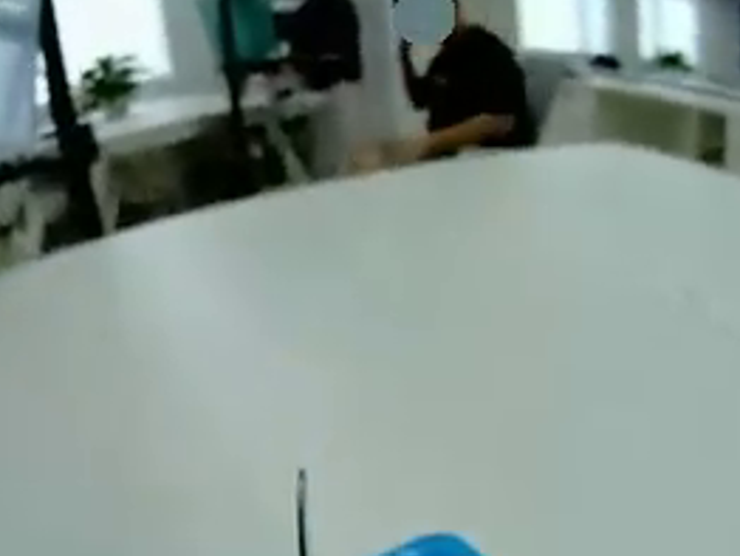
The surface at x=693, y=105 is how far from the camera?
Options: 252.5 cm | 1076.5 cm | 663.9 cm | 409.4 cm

252.5 cm

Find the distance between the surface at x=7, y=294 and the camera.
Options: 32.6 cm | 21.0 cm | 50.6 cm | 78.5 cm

50.6 cm

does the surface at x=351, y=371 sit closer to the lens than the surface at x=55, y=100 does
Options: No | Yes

Yes

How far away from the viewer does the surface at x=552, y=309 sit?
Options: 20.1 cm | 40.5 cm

40.5 cm

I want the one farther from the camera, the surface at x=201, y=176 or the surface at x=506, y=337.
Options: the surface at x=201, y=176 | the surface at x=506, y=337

the surface at x=201, y=176

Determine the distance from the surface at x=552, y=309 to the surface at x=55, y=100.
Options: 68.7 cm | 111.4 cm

68.7 cm

